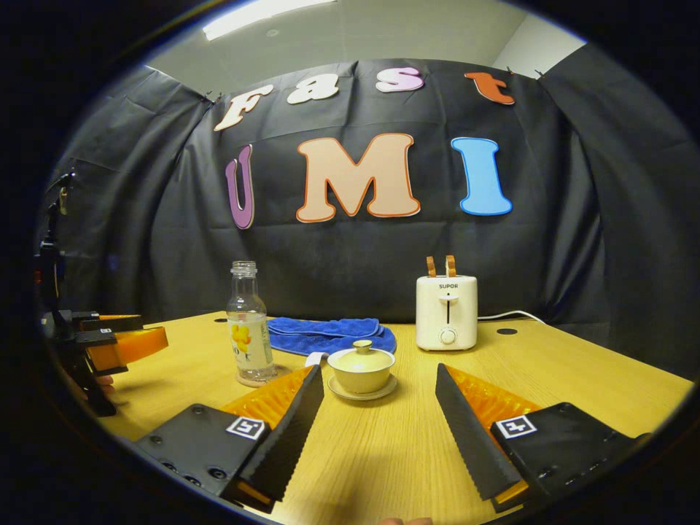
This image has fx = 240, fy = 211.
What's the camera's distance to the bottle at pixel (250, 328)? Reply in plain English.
The camera is 0.300 m from the bottle at pixel (250, 328).
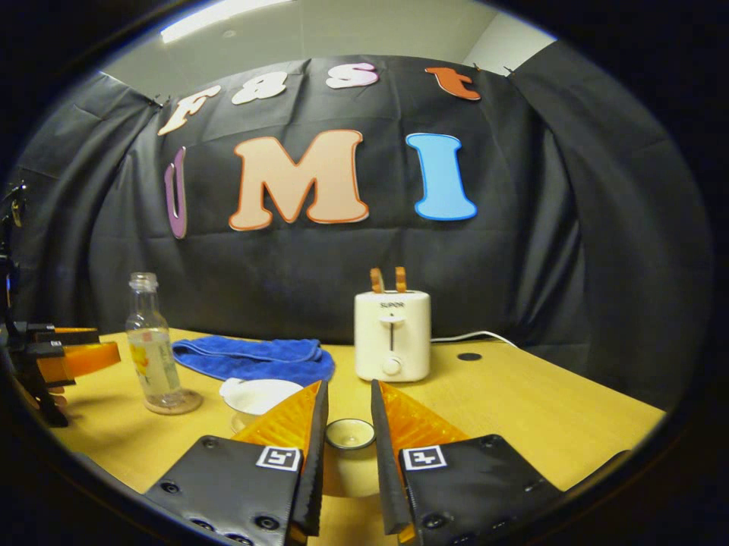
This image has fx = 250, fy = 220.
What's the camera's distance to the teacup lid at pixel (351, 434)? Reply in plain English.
The camera is 0.102 m from the teacup lid at pixel (351, 434).
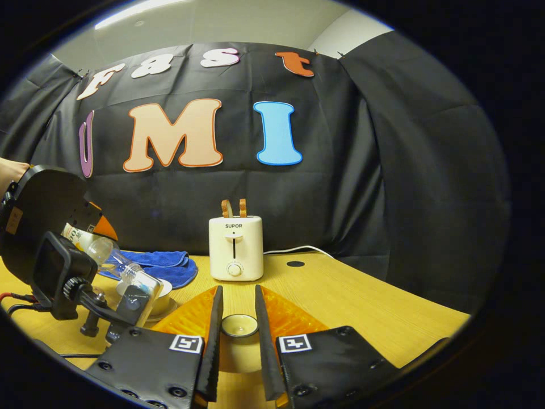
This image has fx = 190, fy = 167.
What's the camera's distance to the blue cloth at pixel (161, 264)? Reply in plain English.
The camera is 0.411 m from the blue cloth at pixel (161, 264).
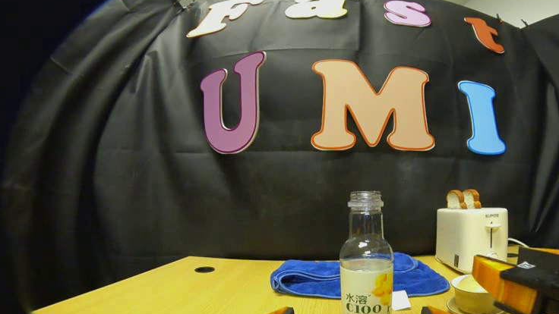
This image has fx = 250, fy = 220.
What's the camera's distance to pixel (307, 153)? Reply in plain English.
The camera is 0.658 m from pixel (307, 153).
